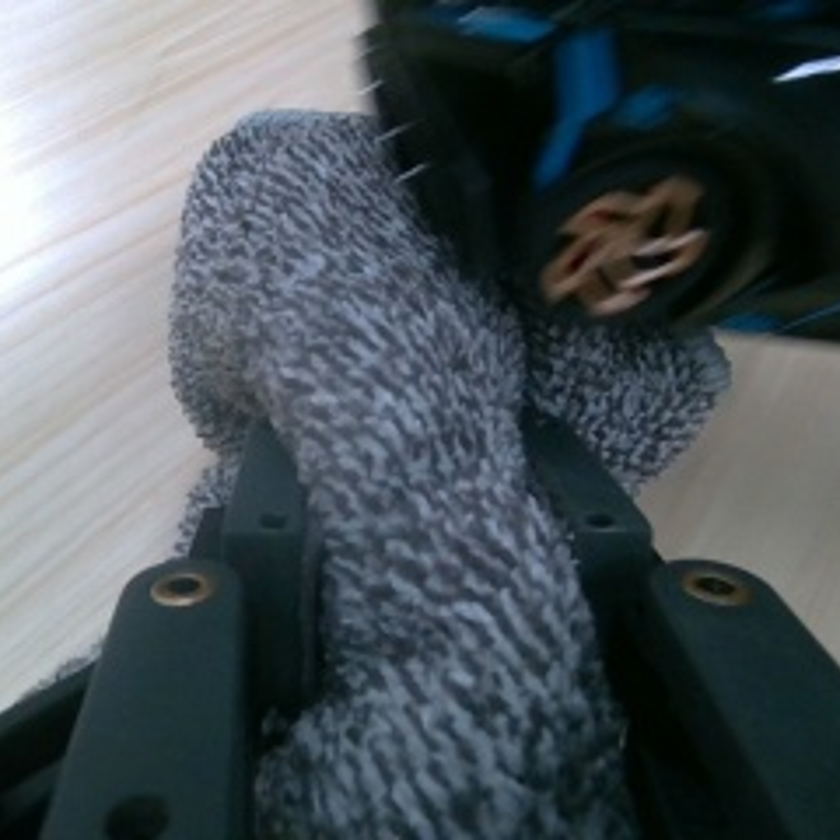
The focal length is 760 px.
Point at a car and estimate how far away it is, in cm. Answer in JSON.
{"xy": [778, 166], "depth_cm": 8.3}
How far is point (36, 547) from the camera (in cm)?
16.4
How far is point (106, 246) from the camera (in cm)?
21.8
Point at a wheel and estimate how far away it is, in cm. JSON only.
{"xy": [656, 225], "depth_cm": 8.7}
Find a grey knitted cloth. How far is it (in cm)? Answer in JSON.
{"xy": [341, 341], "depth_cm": 7.9}
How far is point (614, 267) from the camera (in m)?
0.090
